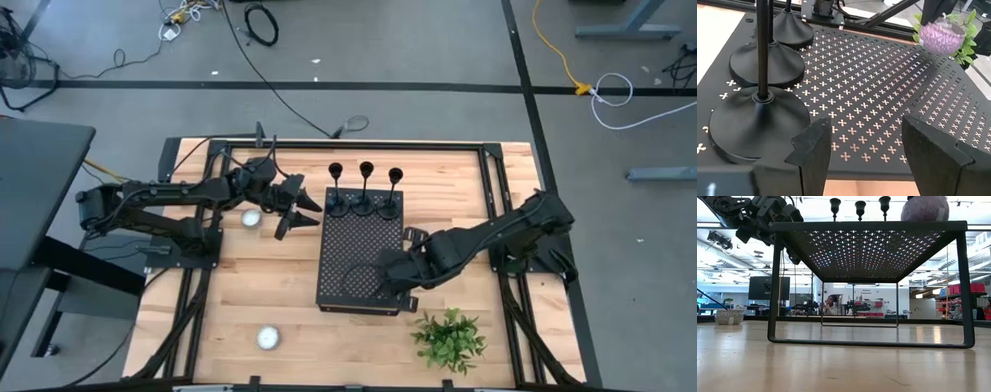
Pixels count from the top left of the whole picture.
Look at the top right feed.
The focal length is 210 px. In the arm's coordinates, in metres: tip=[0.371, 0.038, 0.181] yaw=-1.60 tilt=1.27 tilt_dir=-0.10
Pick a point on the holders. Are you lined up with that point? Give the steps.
Holders: at (761, 123)
Going straight down, the gripper lands at: (844, 182)
Gap right in the picture: about -0.062 m
Gap up in the picture: about 0.018 m
Picture right, in the arm's axes = (cos(yaw), sin(yaw)) = (cos(-1.60), sin(-1.60)) = (-0.029, -1.000)
Picture up, in the arm's axes = (-sin(yaw), cos(yaw)) = (1.000, -0.029)
Move = gap right * picture right + gap up * picture up = -0.062 * (-0.029, -1.000) + 0.018 * (1.000, -0.029) = (0.020, 0.061) m
Target = tip + move = (0.371, 0.038) + (0.020, 0.061) = (0.391, 0.099) m
Length of the move = sqrt(0.020^2 + 0.061^2) = 0.064 m
Lined up (within 0.02 m)? 0.064 >= 0.02, so no
